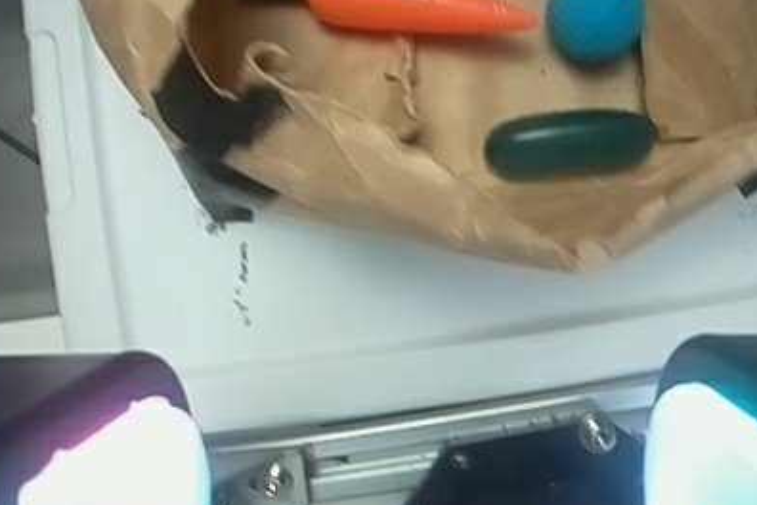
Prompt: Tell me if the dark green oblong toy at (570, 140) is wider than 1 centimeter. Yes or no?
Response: Yes.

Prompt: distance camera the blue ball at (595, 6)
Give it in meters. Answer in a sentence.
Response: The z-distance from the camera to the blue ball at (595, 6) is 0.244 meters.

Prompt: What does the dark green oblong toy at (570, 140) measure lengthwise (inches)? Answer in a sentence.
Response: The object referred to as the dark green oblong toy at (570, 140) is roughly 2.8 inches long.

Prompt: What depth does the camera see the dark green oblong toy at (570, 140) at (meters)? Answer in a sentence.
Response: In camera coordinates, the dark green oblong toy at (570, 140) has a depth of 0.252 meters.

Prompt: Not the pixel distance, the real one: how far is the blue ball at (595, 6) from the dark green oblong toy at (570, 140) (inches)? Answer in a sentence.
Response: The Euclidean distance from the blue ball at (595, 6) to the dark green oblong toy at (570, 140) measures 2.1 inches.

